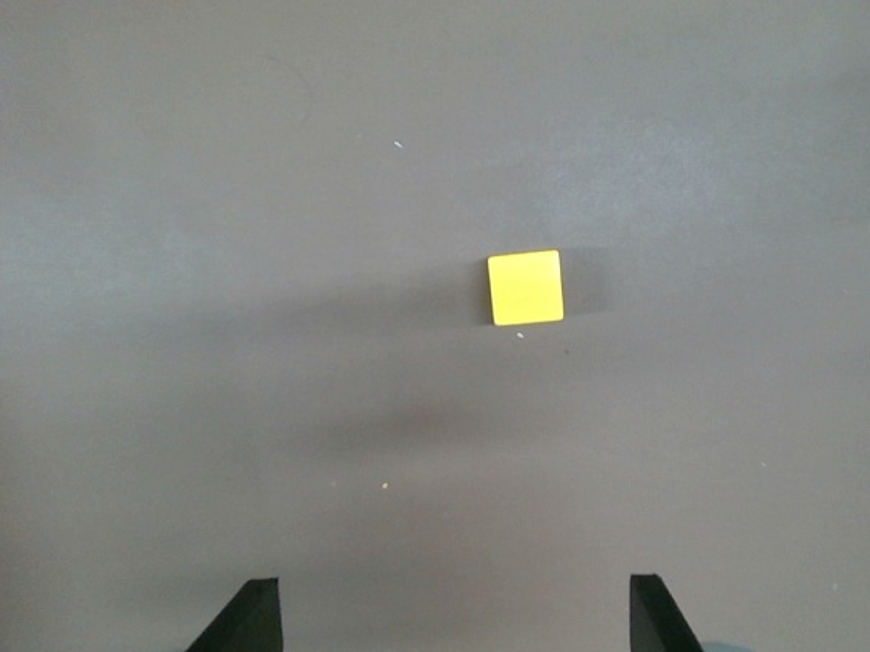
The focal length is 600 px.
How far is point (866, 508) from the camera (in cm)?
48.2
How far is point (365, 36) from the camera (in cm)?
43.3
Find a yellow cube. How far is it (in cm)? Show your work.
Pixel: (527, 279)
Endpoints: (492, 291), (560, 284)
Size in the image = sqrt((560 - 492)^2 + (291 - 284)^2) = 68 px
Actual size: about 4.9 cm
Distance from the camera = focal length * actual size / size in the image = 600 * 4.9 / 68 = 43.2 cm
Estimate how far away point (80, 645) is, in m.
0.561
